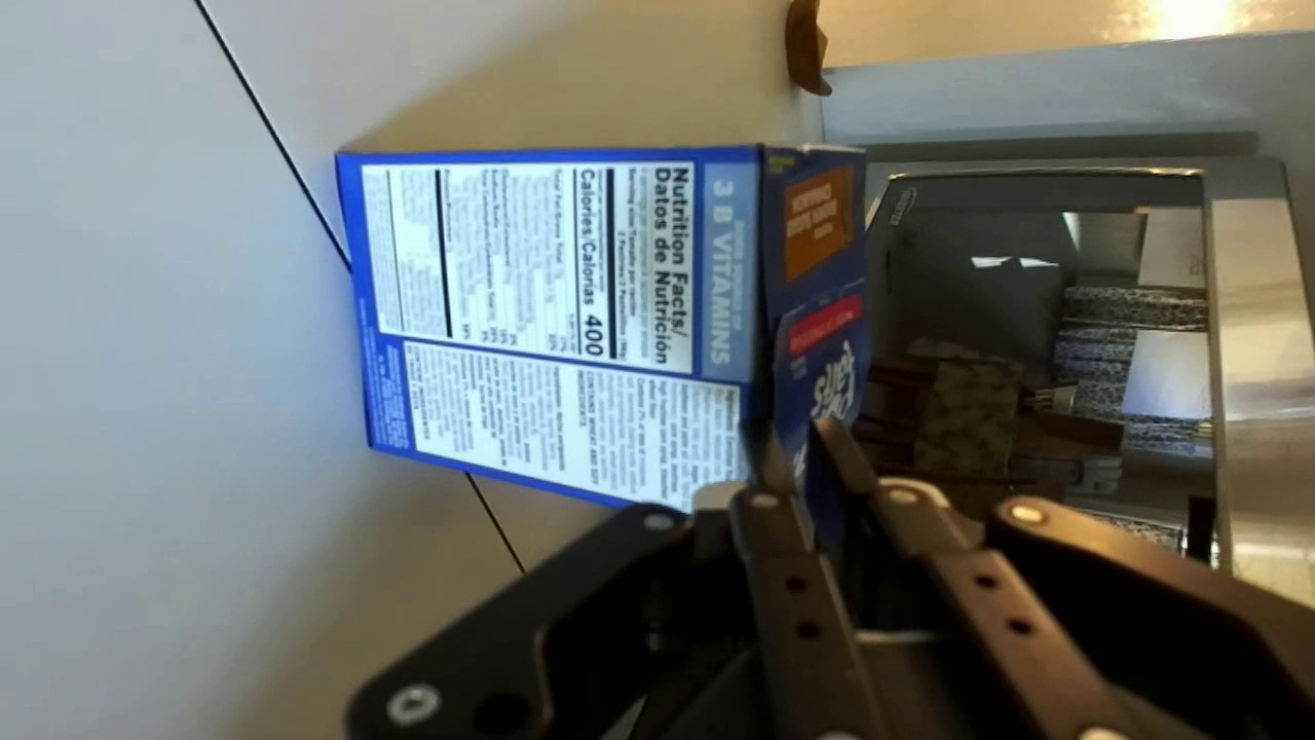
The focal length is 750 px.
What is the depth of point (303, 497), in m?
0.23
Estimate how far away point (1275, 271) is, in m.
0.38
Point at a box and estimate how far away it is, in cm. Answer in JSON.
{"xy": [545, 308], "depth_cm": 19.7}
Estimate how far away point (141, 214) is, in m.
0.18
